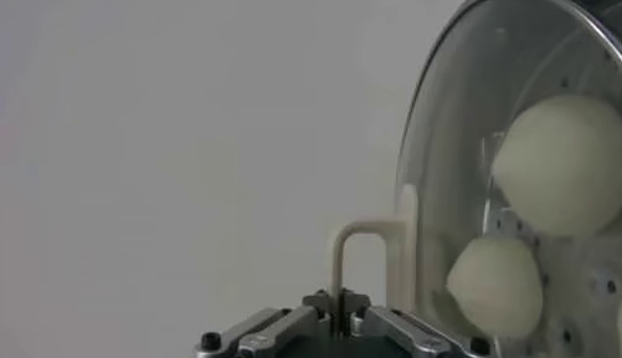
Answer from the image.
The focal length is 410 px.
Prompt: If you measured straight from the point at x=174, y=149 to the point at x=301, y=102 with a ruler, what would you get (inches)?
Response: Around 6.5in.

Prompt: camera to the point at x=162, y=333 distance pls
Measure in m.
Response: Around 0.497m.

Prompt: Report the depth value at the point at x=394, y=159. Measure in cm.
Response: Around 51.8cm.

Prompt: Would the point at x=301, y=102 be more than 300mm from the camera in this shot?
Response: Yes.

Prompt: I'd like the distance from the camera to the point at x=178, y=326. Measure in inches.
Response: Around 19.6in.

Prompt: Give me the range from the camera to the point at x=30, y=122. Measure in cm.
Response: Around 49.3cm.

